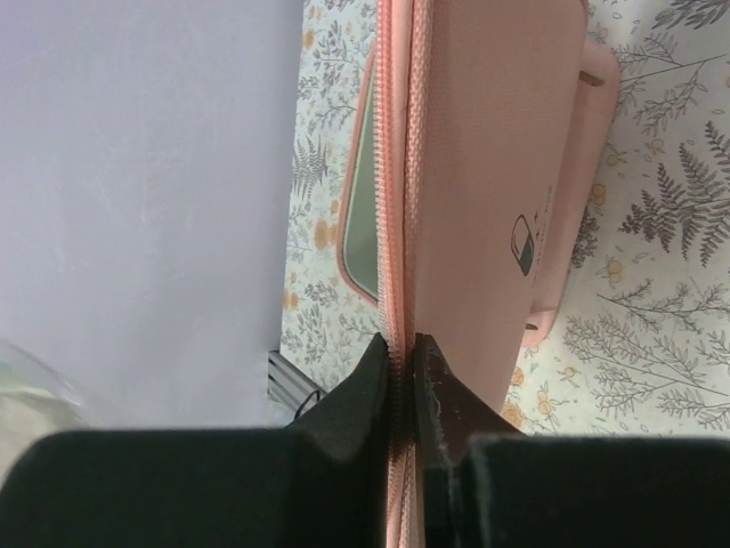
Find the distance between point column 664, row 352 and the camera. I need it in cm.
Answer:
Around 32.2 centimeters.
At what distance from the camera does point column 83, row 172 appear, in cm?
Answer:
Around 70.5 centimeters.
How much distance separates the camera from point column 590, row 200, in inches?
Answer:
Around 14.5 inches.
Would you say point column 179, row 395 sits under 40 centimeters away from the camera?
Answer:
No.
